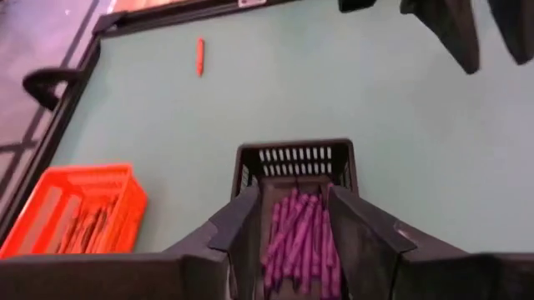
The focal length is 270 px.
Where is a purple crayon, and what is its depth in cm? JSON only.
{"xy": [306, 217], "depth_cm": 26.3}
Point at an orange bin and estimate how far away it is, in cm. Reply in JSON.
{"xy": [80, 217], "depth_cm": 32.2}
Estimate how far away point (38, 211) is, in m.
0.29
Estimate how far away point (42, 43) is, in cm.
220.6
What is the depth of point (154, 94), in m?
0.43
